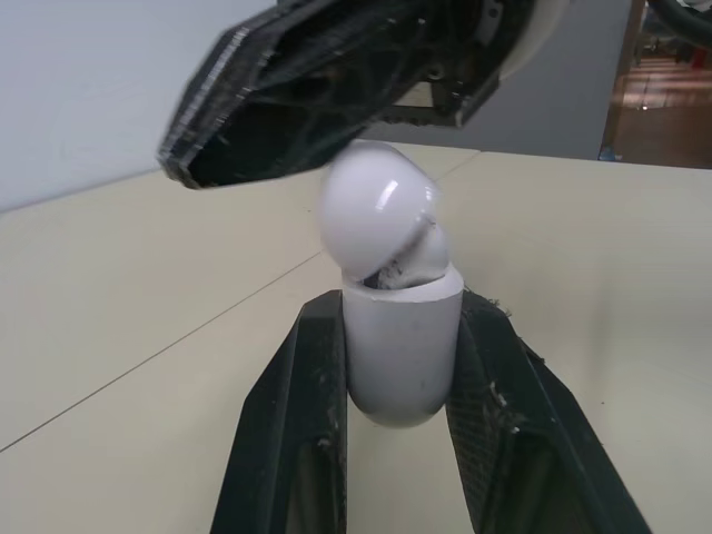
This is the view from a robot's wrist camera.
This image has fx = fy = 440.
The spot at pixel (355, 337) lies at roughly 7.4 cm from the camera.
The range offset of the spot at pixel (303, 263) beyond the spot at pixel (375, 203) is 29.1 cm.
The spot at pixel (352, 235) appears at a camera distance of 6.7 cm.
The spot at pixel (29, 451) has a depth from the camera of 19.5 cm.
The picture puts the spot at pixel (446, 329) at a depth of 7.1 cm.
